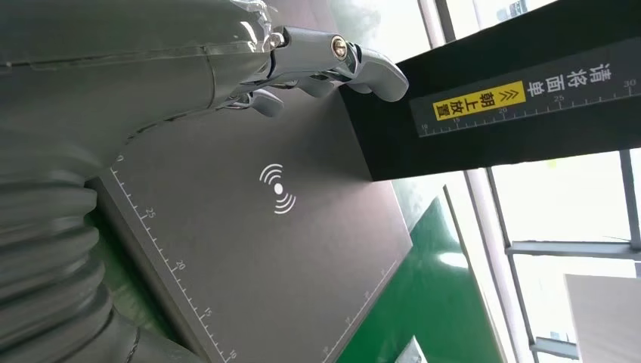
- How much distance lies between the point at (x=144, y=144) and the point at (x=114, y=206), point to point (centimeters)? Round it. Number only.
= 5
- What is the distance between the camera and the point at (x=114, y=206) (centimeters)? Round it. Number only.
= 21
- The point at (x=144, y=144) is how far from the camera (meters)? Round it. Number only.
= 0.23
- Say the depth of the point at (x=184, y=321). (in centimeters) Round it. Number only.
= 24
